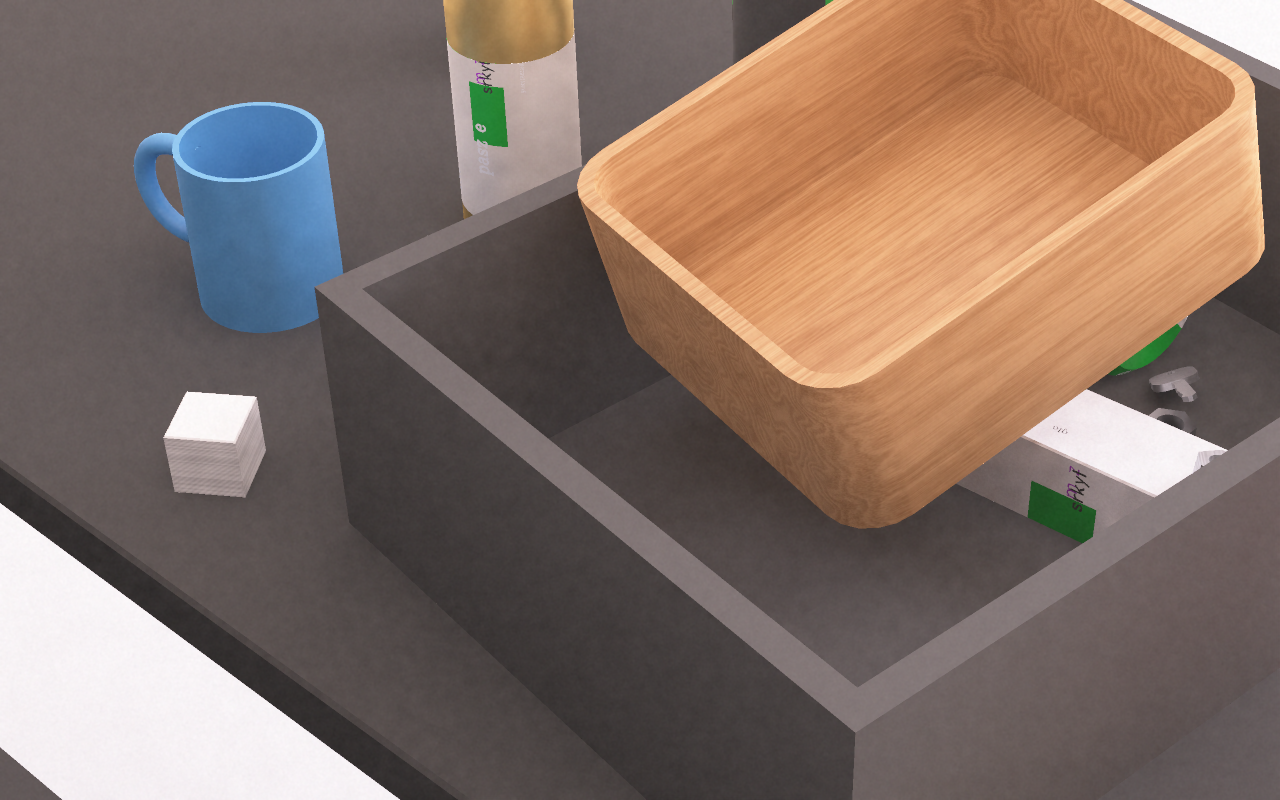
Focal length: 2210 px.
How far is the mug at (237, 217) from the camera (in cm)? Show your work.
Actual size ≈ 10.5 cm
Edge pixels: (222, 107), (254, 332)
Size in the image = √((254 - 222)² + (332 - 107)²) = 227 px
Depth = focal length × actual size / size in the image = 2210 × 10.5 / 227 = 102.2 cm
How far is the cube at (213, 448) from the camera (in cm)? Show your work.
Actual size ≈ 4.2 cm
Edge pixels: (210, 494), (218, 394)
Size in the image = √((218 - 210)² + (494 - 394)²) = 100 px
Depth = focal length × actual size / size in the image = 2210 × 4.2 / 100 = 92.8 cm
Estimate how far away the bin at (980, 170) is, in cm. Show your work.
Actual size ≈ 22.9 cm
Edge pixels: (683, 385), (1175, 30)
Size in the image = √((1175 - 683)² + (385 - 30)²) = 607 px
Depth = focal length × actual size / size in the image = 2210 × 22.9 / 607 = 83.4 cm
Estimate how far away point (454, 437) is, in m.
0.796
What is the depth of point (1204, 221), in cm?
80.6
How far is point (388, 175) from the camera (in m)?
1.123
